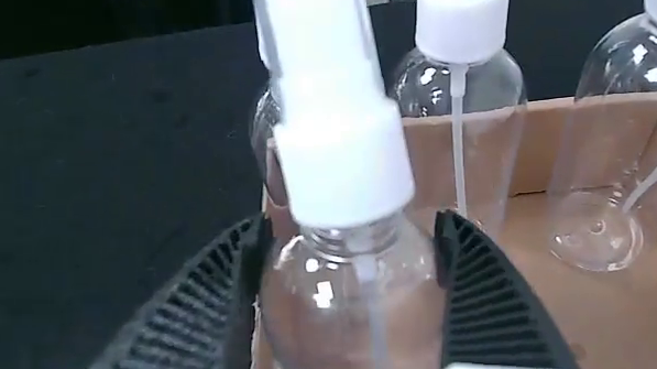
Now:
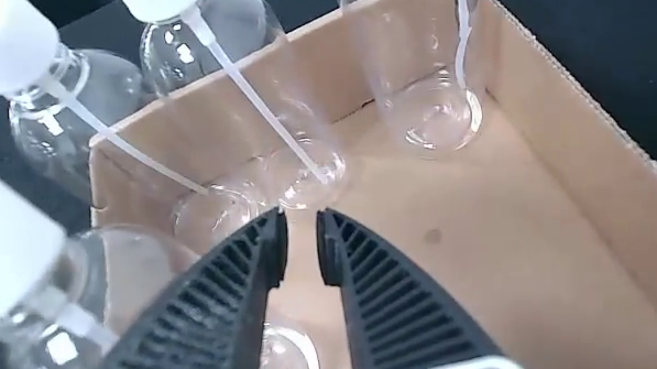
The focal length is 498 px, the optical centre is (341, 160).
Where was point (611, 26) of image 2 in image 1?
out of view
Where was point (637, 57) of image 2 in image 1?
out of view
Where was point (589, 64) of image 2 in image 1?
out of view
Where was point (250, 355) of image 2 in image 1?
on the gripper
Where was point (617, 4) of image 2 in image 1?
out of view
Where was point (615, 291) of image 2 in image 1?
out of view
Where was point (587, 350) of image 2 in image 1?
out of view
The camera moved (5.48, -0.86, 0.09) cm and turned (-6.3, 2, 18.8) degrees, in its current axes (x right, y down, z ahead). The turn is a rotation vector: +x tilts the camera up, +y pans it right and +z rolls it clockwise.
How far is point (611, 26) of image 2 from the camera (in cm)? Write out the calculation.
In image 1: out of view, so can't triangulate
Estimated depth ≈ 21.4 cm
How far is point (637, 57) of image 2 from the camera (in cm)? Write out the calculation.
In image 1: out of view, so can't triangulate
Estimated depth ≈ 20.3 cm
